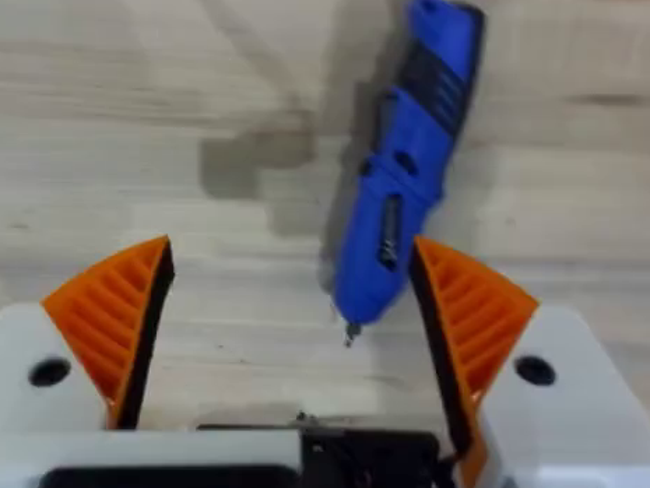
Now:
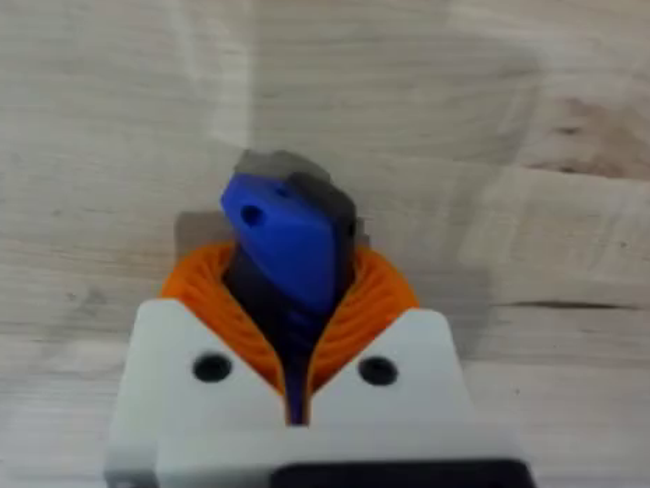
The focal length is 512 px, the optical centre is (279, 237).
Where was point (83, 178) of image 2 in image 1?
[287, 15]
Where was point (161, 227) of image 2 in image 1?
[331, 47]
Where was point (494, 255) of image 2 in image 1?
[550, 58]
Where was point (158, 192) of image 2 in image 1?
[331, 22]
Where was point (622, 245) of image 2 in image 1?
[643, 45]
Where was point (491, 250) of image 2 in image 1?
[548, 55]
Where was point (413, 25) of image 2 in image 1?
out of view
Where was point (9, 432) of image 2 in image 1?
[225, 215]
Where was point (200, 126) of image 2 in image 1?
out of view
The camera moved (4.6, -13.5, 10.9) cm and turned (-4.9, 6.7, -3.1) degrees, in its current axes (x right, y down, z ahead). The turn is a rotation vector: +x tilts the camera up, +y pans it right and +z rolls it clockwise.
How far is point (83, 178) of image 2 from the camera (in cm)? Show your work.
Match in image 1: (287, 15)
Lens distortion: small
Without the rotation = (287, 15) rotated by (4.9, -6.7, 3.1) degrees = (240, -41)
Disparity in y = -41 - 178 = -219 px
Pixels from centre = -41 - 237 = -278 px
Depth = (focal length · move down - pixels from centre · move ahead) / disparity = (512 · (-13.5) - (-278) · 10.9) / (-219) = (-6912 - (-3030.2)) / (-219) = -3881.8 / (-219) = 17.7 cm
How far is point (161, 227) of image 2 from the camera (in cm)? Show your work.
Match in image 1: (331, 47)
Lens distortion: small
Without the rotation = (331, 47) rotated by (4.9, -6.7, 3.1) degrees = (283, -2)
Disparity in y = -2 - 227 = -229 px
Pixels from centre = -2 - 237 = -239 px
Depth = (focal length · move down - pixels from centre · move ahead) / disparity = (512 · (-13.5) - (-239) · 10.9) / (-229) = (-6912 - (-2605.1)) / (-229) = -4306.9 / (-229) = 18.8 cm
